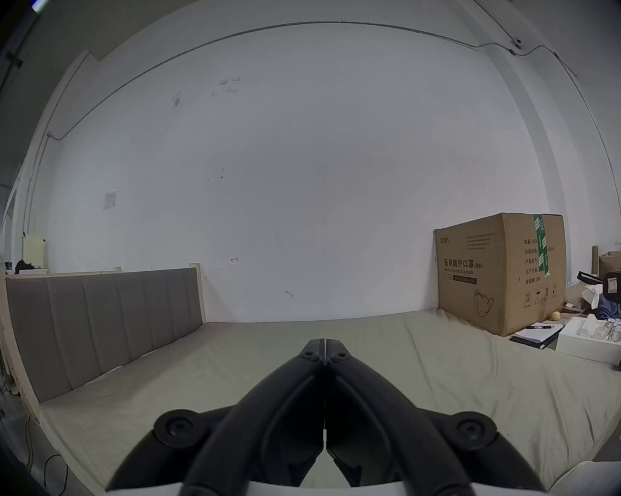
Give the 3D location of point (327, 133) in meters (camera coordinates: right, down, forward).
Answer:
(0.101, -0.765, 1.281)

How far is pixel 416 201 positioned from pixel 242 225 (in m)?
1.11

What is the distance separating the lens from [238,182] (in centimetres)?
130.2

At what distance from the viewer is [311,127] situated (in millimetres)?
1290

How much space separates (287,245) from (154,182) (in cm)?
122.0

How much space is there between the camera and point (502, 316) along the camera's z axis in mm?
582

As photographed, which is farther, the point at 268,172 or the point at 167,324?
the point at 268,172

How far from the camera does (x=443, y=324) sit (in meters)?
0.85

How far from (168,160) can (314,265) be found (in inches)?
55.17

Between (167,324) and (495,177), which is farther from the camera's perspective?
(495,177)

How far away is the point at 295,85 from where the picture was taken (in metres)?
1.32

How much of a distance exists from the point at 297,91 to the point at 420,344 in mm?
1751

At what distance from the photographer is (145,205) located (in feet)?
4.42

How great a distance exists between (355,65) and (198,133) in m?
1.37

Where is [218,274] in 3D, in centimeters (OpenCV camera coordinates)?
(-58.8, 17.0, 128.0)

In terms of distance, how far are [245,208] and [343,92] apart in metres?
1.11

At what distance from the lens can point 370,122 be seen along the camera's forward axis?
1.27 metres

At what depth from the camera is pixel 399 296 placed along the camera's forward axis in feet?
3.94

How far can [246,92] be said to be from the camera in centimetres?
134.4

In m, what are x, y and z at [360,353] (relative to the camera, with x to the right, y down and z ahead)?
(0.176, 0.387, 0.699)
